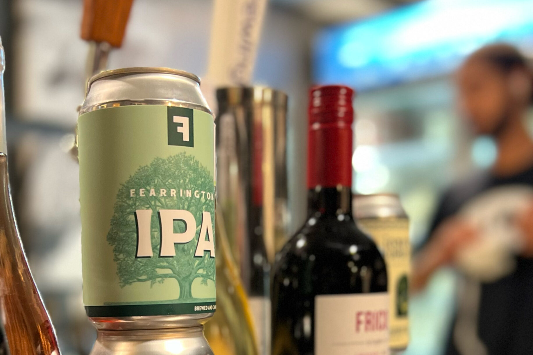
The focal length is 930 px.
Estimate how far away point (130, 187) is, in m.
0.445
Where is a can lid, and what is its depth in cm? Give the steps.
Location: (141, 71)
Edge pixels: (89, 79), (196, 76)
Size in the image = √((196 − 89)² + (79 − 76)²) = 107 px
Actual size ≈ 5.2 cm
Distance = focal length × actual size ÷ size in the image = 930 × 5.2 ÷ 107 = 45.2 cm
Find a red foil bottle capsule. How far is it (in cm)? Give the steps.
Location: (330, 136)
Edge pixels: (329, 186), (331, 85)
Size in the image = √((331 − 329)² + (186 − 85)²) = 101 px
Actual size ≈ 6.4 cm
Distance = focal length × actual size ÷ size in the image = 930 × 6.4 ÷ 101 = 58.9 cm
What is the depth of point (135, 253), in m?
0.442
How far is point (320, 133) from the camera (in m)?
0.588
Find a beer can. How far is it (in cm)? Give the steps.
Location: (146, 199)
Edge pixels: (144, 68), (148, 328)
Size in the image = √((148 − 144)² + (328 − 68)²) = 260 px
Actual size ≈ 12.5 cm
Distance = focal length × actual size ÷ size in the image = 930 × 12.5 ÷ 260 = 44.7 cm
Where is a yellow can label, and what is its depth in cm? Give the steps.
Location: (396, 272)
Edge pixels: (387, 219), (404, 347)
Size in the image = √((404 − 387)² + (347 − 219)²) = 129 px
Actual size ≈ 9.2 cm
Distance = focal length × actual size ÷ size in the image = 930 × 9.2 ÷ 129 = 66.3 cm
